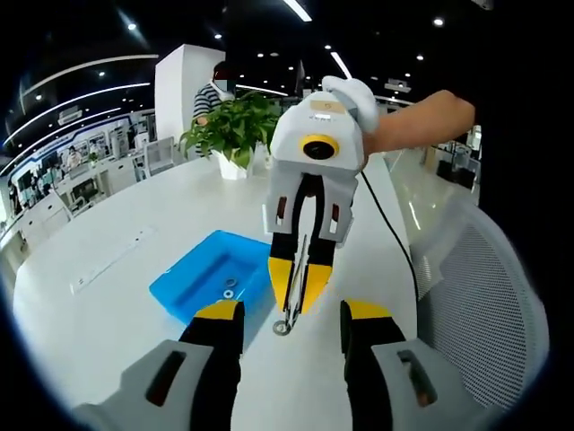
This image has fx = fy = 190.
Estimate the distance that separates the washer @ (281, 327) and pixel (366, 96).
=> 267 millimetres
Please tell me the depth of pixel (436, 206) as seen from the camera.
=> 2475 millimetres
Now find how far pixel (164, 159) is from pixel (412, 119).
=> 2675 millimetres
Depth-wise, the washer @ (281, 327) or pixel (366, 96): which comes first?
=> Pixel (366, 96)
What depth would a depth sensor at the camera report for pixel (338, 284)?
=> 281 millimetres
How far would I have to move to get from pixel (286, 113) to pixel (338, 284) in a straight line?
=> 254 millimetres
